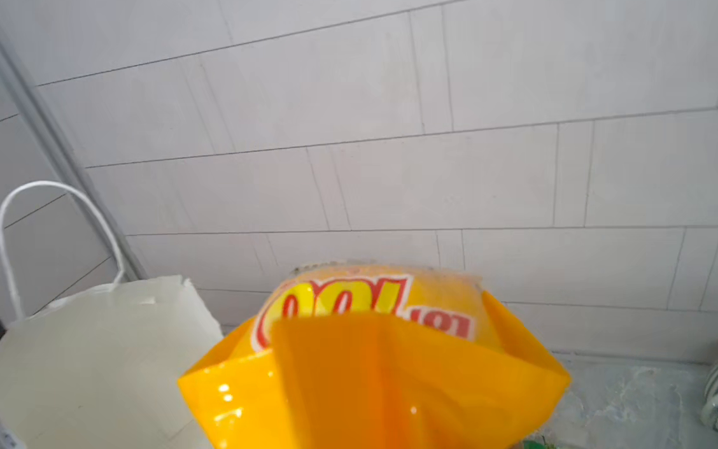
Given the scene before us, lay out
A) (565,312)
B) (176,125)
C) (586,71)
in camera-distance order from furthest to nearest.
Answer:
(176,125)
(565,312)
(586,71)

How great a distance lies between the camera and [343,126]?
1.976ft

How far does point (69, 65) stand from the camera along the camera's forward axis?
28.38 inches

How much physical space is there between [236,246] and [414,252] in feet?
1.092

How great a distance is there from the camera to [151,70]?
0.671 metres

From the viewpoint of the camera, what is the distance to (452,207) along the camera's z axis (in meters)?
0.601

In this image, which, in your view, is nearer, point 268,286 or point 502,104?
point 502,104

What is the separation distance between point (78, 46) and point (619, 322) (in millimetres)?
875

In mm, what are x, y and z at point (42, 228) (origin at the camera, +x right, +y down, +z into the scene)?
(-547, 12, 783)

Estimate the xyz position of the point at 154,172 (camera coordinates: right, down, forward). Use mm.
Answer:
(-346, -76, 771)

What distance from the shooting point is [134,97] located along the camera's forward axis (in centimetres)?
70.5

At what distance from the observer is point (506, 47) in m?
0.485

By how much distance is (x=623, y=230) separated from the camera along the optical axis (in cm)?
52.8

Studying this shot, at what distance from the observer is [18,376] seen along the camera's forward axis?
0.398 m

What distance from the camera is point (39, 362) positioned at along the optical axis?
1.356 ft

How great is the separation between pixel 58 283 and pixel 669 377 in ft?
3.281

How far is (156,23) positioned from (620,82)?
58.0cm

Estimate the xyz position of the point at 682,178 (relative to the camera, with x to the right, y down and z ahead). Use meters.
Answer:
(0.366, -0.046, 0.477)

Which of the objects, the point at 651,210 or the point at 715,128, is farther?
the point at 651,210

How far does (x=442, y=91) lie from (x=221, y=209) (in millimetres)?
422

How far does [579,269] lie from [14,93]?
0.913 metres

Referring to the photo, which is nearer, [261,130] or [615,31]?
[615,31]

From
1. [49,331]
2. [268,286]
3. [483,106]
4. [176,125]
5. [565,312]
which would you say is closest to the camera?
[49,331]
